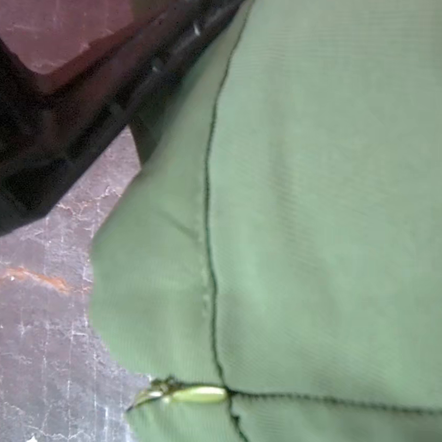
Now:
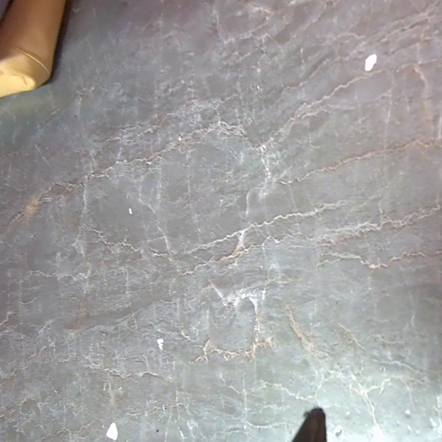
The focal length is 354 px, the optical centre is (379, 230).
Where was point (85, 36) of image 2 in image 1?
out of view
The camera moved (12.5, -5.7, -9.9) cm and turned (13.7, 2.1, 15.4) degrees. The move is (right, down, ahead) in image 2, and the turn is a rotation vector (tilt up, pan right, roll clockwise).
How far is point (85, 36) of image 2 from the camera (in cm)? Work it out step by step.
Match in image 1: out of view, so can't triangulate
Estimated depth ≈ 25.7 cm
